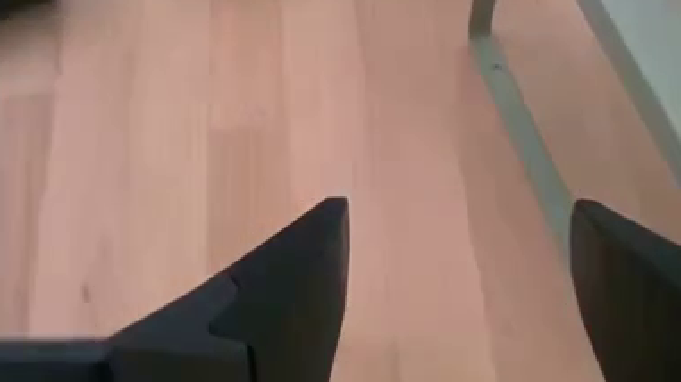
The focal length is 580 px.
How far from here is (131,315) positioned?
1.050 feet

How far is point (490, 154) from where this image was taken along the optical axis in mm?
320

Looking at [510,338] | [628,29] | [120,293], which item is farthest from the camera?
[120,293]

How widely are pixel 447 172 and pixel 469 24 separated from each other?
0.302 feet

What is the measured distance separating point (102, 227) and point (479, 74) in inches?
9.07

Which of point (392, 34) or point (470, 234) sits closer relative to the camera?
point (470, 234)

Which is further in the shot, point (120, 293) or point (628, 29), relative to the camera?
point (120, 293)

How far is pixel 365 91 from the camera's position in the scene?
34.4 centimetres

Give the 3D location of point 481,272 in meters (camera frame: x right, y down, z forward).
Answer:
(0.074, 0.042, 0.301)

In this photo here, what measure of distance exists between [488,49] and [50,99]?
0.268 metres

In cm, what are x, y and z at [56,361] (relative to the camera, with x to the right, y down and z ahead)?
(-1.7, 1.0, 3.7)

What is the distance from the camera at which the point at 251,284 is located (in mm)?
72

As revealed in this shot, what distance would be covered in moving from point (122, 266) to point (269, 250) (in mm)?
270

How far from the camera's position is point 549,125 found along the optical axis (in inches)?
12.62

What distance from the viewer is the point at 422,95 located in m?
0.337

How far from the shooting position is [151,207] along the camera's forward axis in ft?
1.110

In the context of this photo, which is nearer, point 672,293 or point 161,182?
point 672,293

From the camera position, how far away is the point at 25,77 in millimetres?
378

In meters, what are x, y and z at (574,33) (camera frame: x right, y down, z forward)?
(0.144, -0.097, 0.336)

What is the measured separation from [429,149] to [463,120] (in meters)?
0.027

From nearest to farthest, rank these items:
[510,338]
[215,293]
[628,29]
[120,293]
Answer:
[215,293] → [628,29] → [510,338] → [120,293]

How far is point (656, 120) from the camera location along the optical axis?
0.530 feet

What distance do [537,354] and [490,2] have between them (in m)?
0.192
